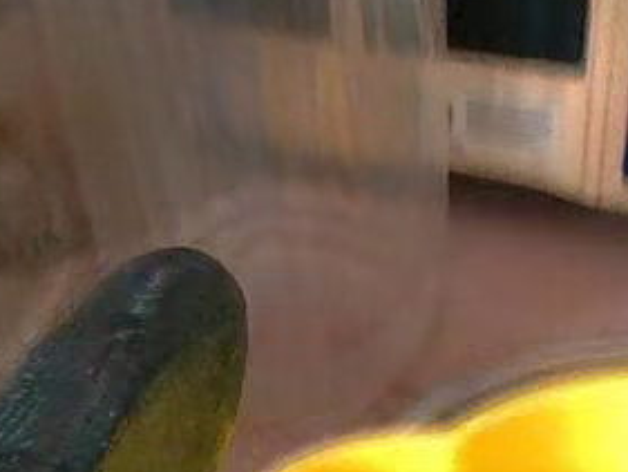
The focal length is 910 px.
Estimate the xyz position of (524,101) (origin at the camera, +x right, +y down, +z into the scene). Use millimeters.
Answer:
(68, -43, 281)

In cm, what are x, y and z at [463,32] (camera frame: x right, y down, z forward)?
(4.7, -6.4, 27.9)

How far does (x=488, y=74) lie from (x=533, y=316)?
79mm

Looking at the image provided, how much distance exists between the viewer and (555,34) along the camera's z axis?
26.4 centimetres

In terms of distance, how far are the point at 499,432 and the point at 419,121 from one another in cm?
9.6

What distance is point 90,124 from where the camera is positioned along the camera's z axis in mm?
219

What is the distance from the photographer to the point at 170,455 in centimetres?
8.1

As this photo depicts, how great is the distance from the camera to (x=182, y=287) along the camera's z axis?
92mm

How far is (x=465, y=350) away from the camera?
26.4 cm

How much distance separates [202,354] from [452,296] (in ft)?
0.676

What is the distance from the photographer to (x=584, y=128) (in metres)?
0.276

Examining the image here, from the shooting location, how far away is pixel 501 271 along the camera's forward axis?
0.295 meters

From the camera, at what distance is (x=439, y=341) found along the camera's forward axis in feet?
0.874

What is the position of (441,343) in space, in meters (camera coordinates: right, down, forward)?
(0.038, 0.032, 0.266)

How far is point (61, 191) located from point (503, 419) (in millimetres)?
127

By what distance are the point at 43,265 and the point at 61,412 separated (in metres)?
0.177

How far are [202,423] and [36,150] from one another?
0.152 metres

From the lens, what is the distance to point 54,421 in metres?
0.071
